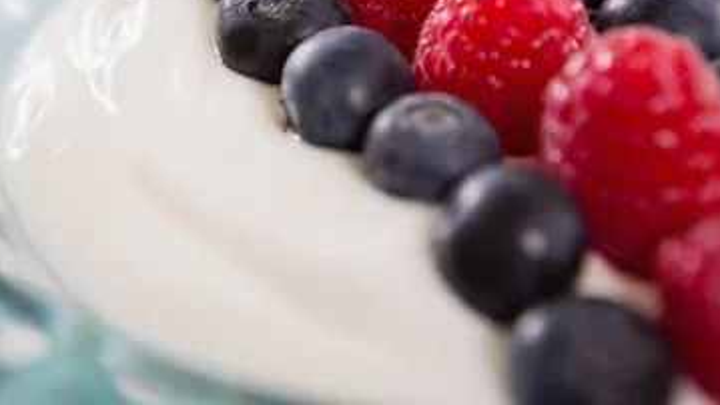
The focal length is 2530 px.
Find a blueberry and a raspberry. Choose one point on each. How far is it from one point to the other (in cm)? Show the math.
Blueberry: at (508, 241), depth: about 25.2 cm
Raspberry: at (502, 43), depth: about 27.5 cm
Gap in the image plane: about 2.0 cm
Depth gap = 27.5 - 25.2 = 2.3 cm
Total distance = sqrt(gap in the image plane^2 + depth gap^2) = sqrt(2.0^2 + 2.3^2) = 3.0 cm
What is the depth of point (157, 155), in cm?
28.5
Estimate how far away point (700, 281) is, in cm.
24.3
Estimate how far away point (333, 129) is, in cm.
27.7
